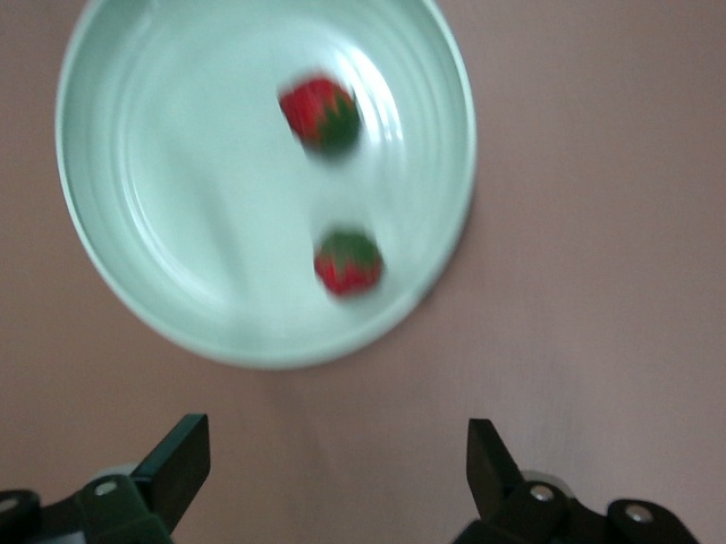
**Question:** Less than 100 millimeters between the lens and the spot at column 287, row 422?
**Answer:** no

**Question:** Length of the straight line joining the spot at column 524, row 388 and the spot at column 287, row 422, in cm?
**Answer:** About 12.8 centimeters, straight-line.

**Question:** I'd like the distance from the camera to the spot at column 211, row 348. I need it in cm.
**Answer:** Roughly 21.7 centimeters.

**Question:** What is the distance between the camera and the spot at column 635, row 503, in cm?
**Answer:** Estimated at 9.8 centimeters.

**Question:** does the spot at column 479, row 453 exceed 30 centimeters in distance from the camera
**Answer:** no

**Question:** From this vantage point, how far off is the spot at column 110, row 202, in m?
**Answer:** I'd say 0.224 meters.

